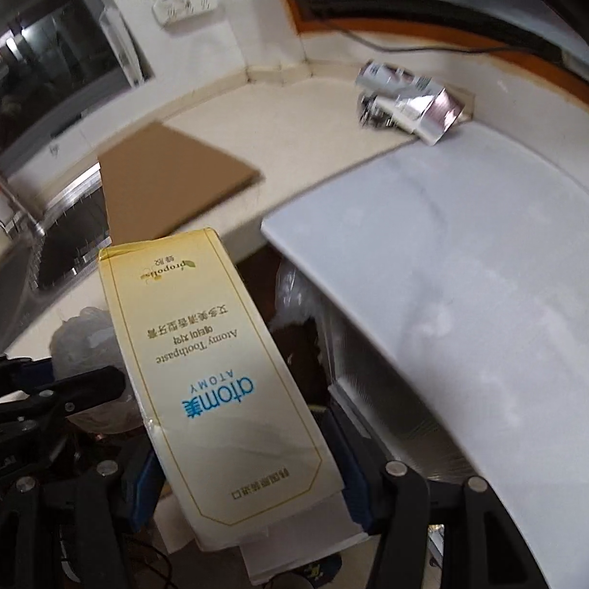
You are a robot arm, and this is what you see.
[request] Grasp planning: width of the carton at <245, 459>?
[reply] Close to 0.05 m.
